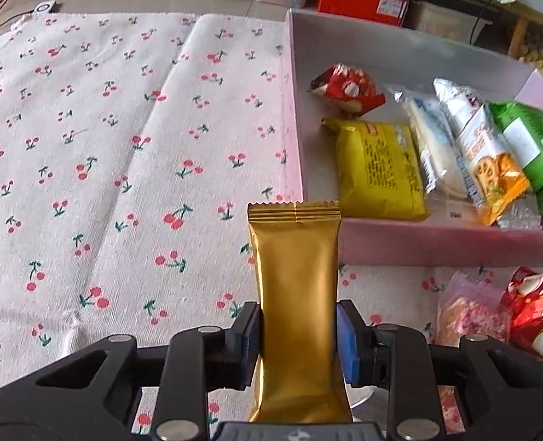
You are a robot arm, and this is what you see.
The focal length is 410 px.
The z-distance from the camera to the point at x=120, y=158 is 0.250 meters.
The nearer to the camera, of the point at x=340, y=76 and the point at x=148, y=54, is the point at x=340, y=76.
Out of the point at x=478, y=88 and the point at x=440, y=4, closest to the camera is the point at x=478, y=88.
